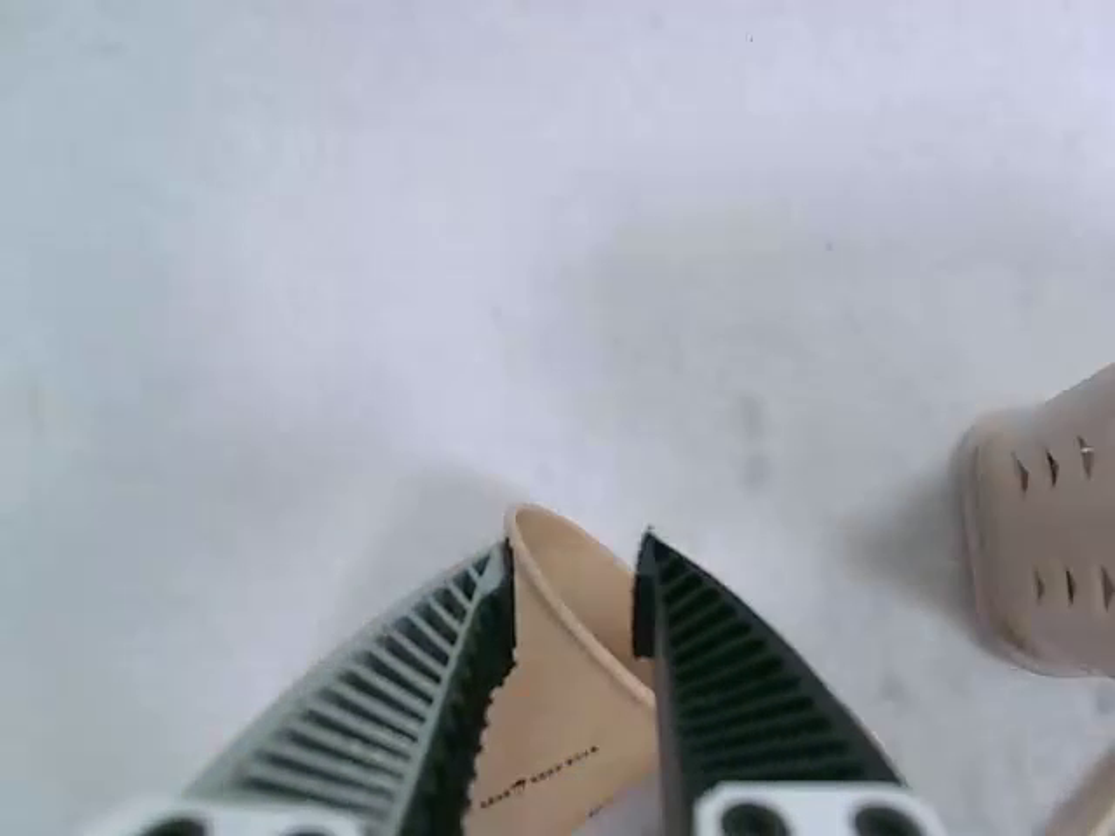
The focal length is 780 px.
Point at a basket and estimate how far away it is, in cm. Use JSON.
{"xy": [1046, 523], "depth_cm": 18.6}
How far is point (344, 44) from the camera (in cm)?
27.0
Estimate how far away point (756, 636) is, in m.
0.10
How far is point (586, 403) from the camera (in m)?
0.25
